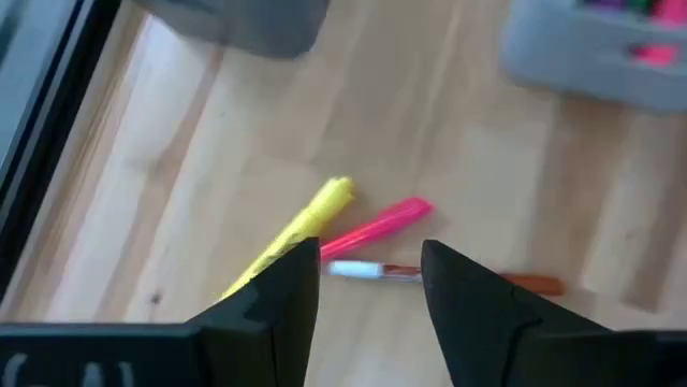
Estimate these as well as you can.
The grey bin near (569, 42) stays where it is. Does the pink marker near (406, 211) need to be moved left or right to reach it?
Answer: right
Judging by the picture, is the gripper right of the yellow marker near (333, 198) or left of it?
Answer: right
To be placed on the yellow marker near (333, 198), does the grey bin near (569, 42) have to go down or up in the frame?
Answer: down
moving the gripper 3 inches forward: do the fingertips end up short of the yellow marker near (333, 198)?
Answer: Yes.
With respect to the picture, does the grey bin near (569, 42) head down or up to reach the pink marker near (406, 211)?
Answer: down
